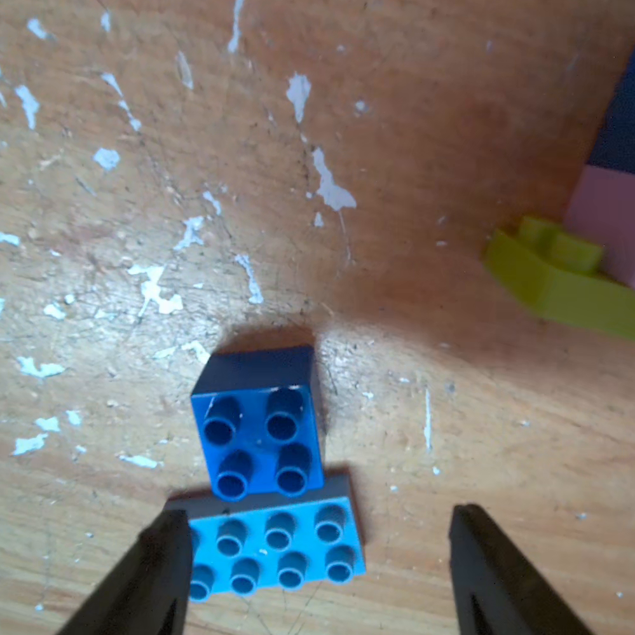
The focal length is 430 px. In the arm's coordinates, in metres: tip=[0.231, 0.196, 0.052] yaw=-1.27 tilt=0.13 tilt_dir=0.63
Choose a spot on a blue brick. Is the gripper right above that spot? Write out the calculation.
Blue brick: at (254, 393)
Going straight down, the gripper lands at: (326, 458)
Gap right in the picture ≈ -0.018 m
Gap up in the picture ≈ 0.019 m
Picture right, in the arm's axes = (cos(yaw), sin(yaw)) = (cos(-1.27), sin(-1.27)) = (0.296, -0.955)
Picture up, in the arm's axes = (-sin(yaw), cos(yaw)) = (0.955, 0.296)
Move = gap right × picture right + gap up × picture up = -0.018 × (0.296, -0.955) + 0.019 × (0.955, 0.296) = (0.013, 0.023) m
New position = tip + move = (0.231, 0.196) + (0.013, 0.023) = (0.244, 0.219) m
Distance to move = √(0.013² + 0.023²) = 0.026 m
Lined up (within 0.02 m)? 0.026 ≥ 0.02, so no
